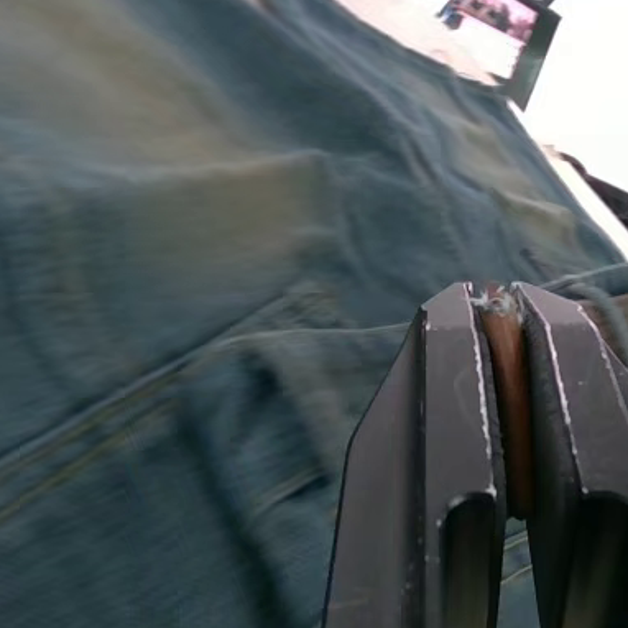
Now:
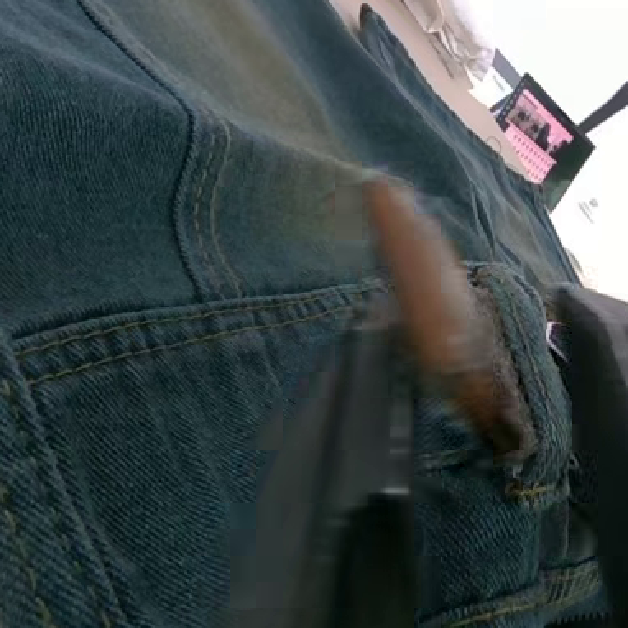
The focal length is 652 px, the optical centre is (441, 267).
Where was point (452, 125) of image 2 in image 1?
[387, 51]
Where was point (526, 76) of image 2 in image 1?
out of view
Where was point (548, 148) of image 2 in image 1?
[512, 31]
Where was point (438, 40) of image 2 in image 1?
out of view
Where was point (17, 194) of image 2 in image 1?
out of view
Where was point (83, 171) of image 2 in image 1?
out of view
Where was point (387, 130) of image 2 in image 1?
[297, 92]
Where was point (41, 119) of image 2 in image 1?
out of view
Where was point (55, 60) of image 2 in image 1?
out of view
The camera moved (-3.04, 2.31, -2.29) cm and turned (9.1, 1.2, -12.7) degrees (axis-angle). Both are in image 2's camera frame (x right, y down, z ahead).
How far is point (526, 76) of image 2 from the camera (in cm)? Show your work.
In image 1: out of view, so can't triangulate
Depth by eye ≈ 96.6 cm
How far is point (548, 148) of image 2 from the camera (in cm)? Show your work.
In image 1: (512, 31)
Lens distortion: small
With the camera's turn undone = (512, 31) rotated by (-9.1, -1.2, 12.7) degrees = (532, 161)
Disparity in x = 532 - 548 = -16 px
Pixels from centre = 532 - 441 = 91 px
Depth = (focal length × move right - pixels from centre × move ahead) / disparity = (652 × (-3.04) - 91 × (-2.29)) / (-16) = (-1982.08 - (-208.39)) / (-16) = -1773.69 / (-16) = 110.9 cm
